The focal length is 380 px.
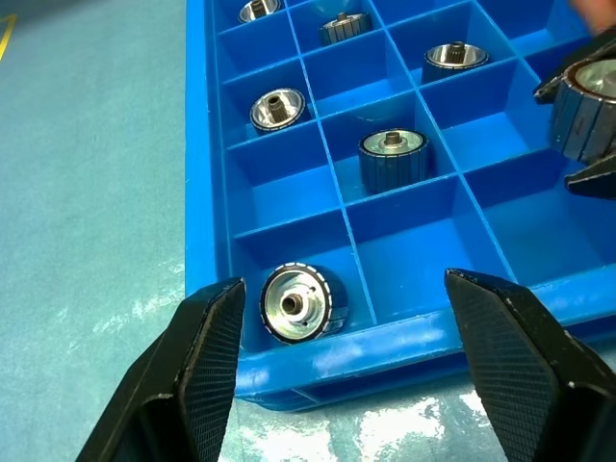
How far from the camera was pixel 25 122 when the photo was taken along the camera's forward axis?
0.339m

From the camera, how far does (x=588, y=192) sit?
108mm

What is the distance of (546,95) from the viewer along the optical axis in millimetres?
122

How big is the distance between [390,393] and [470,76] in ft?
0.509

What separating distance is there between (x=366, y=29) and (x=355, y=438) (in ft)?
0.760

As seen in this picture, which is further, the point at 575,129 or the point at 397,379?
the point at 397,379

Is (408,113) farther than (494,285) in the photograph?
Yes

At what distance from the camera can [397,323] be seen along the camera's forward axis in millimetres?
119

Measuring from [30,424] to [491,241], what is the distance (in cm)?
23.8

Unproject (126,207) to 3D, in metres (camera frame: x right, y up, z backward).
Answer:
(-0.121, 0.017, -0.253)

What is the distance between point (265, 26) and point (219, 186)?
5.91 inches

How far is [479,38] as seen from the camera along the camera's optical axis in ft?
0.699

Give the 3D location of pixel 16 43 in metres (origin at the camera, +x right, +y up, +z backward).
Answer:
(-0.330, 0.216, -0.427)

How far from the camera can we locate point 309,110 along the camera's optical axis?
223 millimetres

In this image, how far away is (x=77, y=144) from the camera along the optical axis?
30.3cm

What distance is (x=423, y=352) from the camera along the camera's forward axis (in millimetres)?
113

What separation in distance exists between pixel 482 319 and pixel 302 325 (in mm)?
85

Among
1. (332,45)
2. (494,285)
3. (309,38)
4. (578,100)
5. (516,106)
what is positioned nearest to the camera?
(494,285)

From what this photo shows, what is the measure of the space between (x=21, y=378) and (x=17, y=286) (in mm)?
65

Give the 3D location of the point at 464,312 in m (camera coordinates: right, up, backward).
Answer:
(0.041, -0.021, -0.098)

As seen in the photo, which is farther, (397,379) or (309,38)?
(309,38)

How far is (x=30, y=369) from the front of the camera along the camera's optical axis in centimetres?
21.0

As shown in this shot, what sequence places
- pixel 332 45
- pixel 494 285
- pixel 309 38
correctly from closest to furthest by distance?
1. pixel 494 285
2. pixel 332 45
3. pixel 309 38
